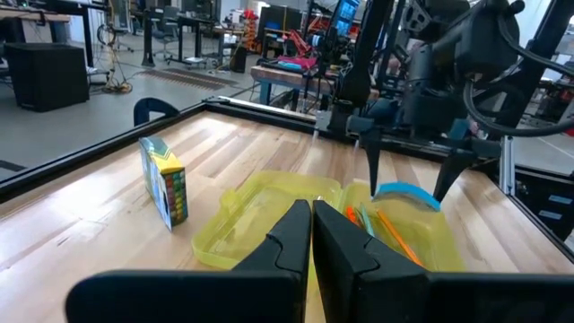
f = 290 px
Q1. Who's closer to the camera, point (x=240, y=161) or point (x=181, y=207)?
A1. point (x=181, y=207)

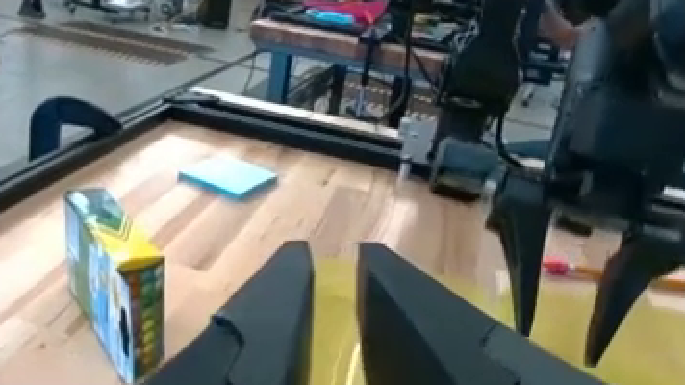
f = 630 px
Q2. Who's closer to the camera, point (x=670, y=255) or point (x=324, y=276)?
A2. point (x=670, y=255)

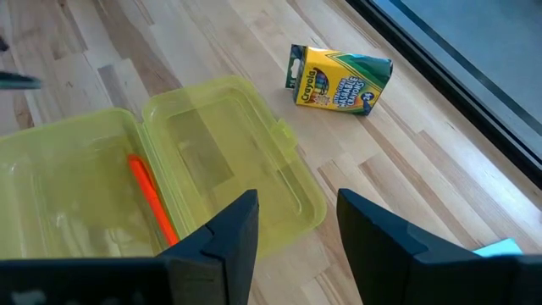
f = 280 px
Q3. Who's closer to the camera, point (x=378, y=94) or point (x=236, y=233)?
A3. point (x=236, y=233)

